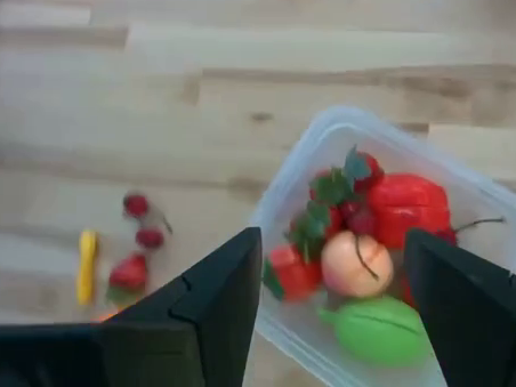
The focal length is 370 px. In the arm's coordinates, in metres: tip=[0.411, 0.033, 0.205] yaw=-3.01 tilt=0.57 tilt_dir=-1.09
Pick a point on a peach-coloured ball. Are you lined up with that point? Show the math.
Peach-coloured ball: at (348, 279)
Going straight down, the gripper lands at: (372, 245)
Offset right in the picture: about -0.017 m
Offset up in the picture: about -0.024 m
Picture right, in the arm's axes = (cos(yaw), sin(yaw)) = (cos(-3.01), sin(-3.01)) = (-0.991, -0.131)
Picture up, in the arm's axes = (-sin(yaw), cos(yaw)) = (0.131, -0.991)
Move = offset right * picture right + offset up * picture up = -0.017 * (-0.991, -0.131) + (-0.024) * (0.131, -0.991) = (0.014, 0.026) m
New position = tip + move = (0.411, 0.033) + (0.014, 0.026) = (0.425, 0.059) m
Length of the move = sqrt(0.014^2 + 0.026^2) = 0.030 m
Lined up (within 0.02 m)? 0.030 >= 0.02, so no
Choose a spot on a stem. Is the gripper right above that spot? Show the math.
Stem: at (500, 219)
Going straight down, the gripper lands at: (372, 245)
Offset right in the picture: about 0.102 m
Offset up in the picture: about 0.021 m
Picture right, in the arm's axes = (cos(yaw), sin(yaw)) = (cos(-3.01), sin(-3.01)) = (-0.991, -0.131)
Picture up, in the arm's axes = (-sin(yaw), cos(yaw)) = (0.131, -0.991)
Move = offset right * picture right + offset up * picture up = 0.102 * (-0.991, -0.131) + 0.021 * (0.131, -0.991) = (-0.098, -0.034) m
New position = tip + move = (0.411, 0.033) + (-0.098, -0.034) = (0.313, -0.001) m
Length of the move = sqrt((-0.098)^2 + (-0.034)^2) = 0.104 m
Lined up (within 0.02 m)? 0.104 >= 0.02, so no
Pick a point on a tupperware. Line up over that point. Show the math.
Tupperware: at (344, 128)
Going straight down, the gripper lands at: (372, 245)
Offset right in the picture: about -0.024 m
Offset up in the picture: about 0.105 m
Picture right, in the arm's axes = (cos(yaw), sin(yaw)) = (cos(-3.01), sin(-3.01)) = (-0.991, -0.131)
Picture up, in the arm's axes = (-sin(yaw), cos(yaw)) = (0.131, -0.991)
Move = offset right * picture right + offset up * picture up = -0.024 * (-0.991, -0.131) + 0.105 * (0.131, -0.991) = (0.038, -0.101) m
New position = tip + move = (0.411, 0.033) + (0.038, -0.101) = (0.449, -0.068) m
Length of the move = sqrt(0.038^2 + (-0.101)^2) = 0.108 m
Already lined up (within 0.02 m)? 0.108 >= 0.02, so no
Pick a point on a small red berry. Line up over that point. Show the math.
Small red berry: at (147, 238)
Going straight down, the gripper lands at: (372, 245)
Offset right in the picture: about -0.201 m
Offset up in the picture: about 0.006 m
Picture right, in the arm's axes = (cos(yaw), sin(yaw)) = (cos(-3.01), sin(-3.01)) = (-0.991, -0.131)
Picture up, in the arm's axes = (-sin(yaw), cos(yaw)) = (0.131, -0.991)
Move = offset right * picture right + offset up * picture up = -0.201 * (-0.991, -0.131) + 0.006 * (0.131, -0.991) = (0.200, 0.020) m
New position = tip + move = (0.411, 0.033) + (0.200, 0.020) = (0.611, 0.053) m
Length of the move = sqrt(0.200^2 + 0.020^2) = 0.201 m
Already lined up (within 0.02 m)? 0.201 >= 0.02, so no
